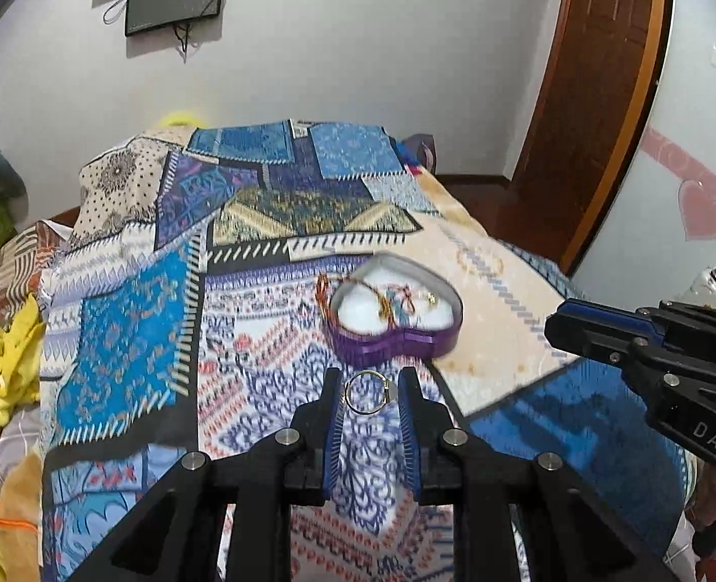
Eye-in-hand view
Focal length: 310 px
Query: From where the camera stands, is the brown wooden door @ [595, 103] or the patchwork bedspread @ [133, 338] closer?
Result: the patchwork bedspread
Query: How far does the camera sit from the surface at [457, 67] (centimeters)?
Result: roughly 130.8 cm
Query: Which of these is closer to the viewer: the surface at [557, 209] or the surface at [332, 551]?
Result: the surface at [332, 551]
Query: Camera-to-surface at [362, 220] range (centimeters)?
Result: roughly 35.2 cm
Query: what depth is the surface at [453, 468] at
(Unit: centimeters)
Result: roughly 6.7 cm
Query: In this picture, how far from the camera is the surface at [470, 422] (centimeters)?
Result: roughly 18.3 cm
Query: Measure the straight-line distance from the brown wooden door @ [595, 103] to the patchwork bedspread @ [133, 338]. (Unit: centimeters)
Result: roughly 207.4 cm
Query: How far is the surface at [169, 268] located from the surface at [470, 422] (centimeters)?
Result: roughly 29.0 cm
